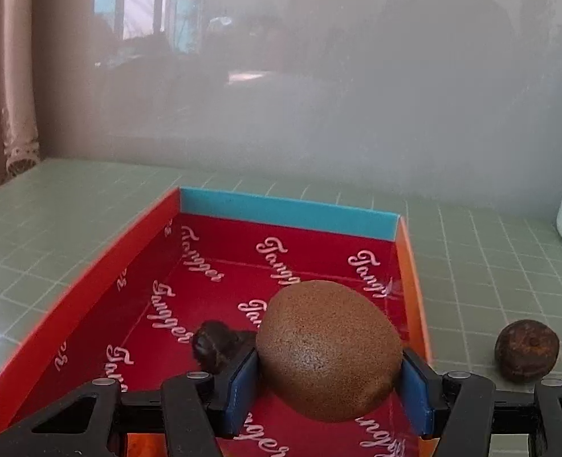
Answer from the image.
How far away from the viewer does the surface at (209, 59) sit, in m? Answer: approximately 0.509 m
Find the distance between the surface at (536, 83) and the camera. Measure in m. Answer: approximately 0.415 m
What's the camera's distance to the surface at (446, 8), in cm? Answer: approximately 41.4 cm
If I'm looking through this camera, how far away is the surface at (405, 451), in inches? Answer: approximately 6.8 in
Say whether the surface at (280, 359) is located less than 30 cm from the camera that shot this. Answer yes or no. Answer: yes
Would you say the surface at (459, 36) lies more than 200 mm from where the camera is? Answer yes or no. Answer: yes
